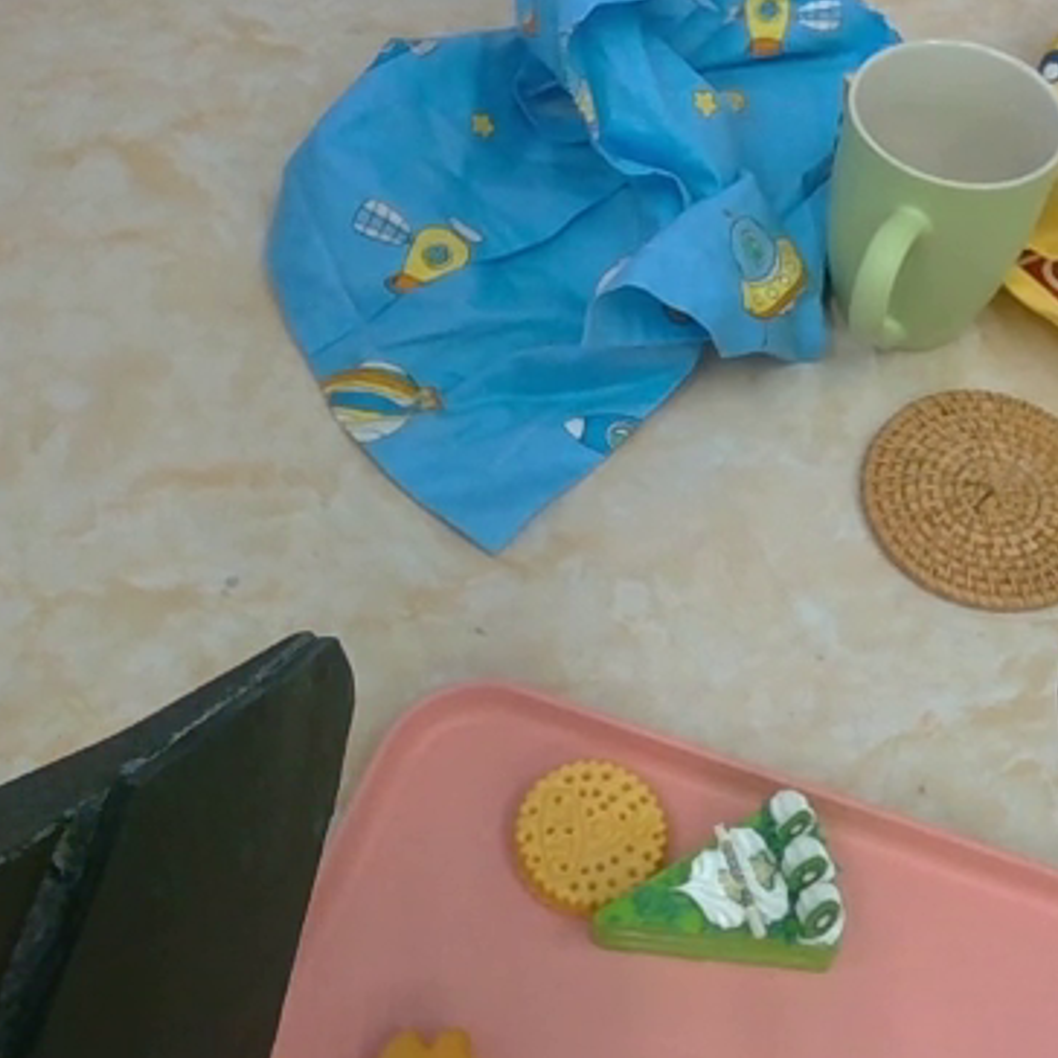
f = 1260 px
how long is the green mug
(1) 90.6 cm (2) 23.1 cm (3) 11.7 cm (4) 45.8 cm
Answer:
3
20 cm wide hole, the green mug pass or not
(1) No (2) Yes
Answer:
2
Estimate how far from the lens the blue cloth is.
(1) 52.4 cm (2) 31.2 cm
Answer:
1
